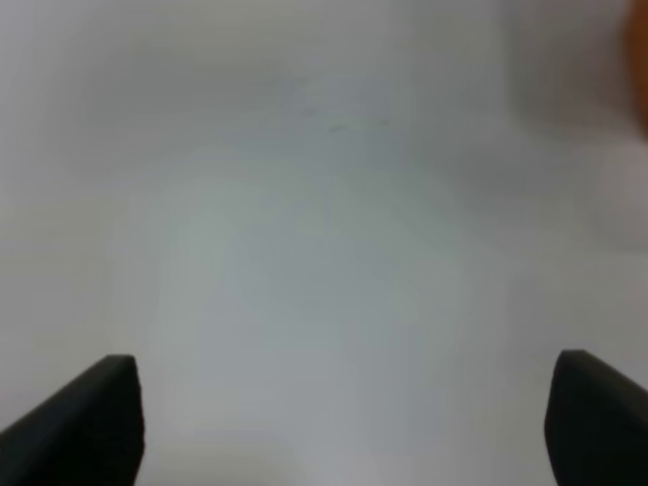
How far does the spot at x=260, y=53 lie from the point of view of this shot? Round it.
44 cm

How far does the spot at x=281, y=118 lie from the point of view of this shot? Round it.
43 cm

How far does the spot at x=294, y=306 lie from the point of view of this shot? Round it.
39 cm

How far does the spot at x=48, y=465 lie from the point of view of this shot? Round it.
8 cm

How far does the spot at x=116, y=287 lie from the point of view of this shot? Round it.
39 cm

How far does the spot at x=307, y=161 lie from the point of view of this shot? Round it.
42 cm

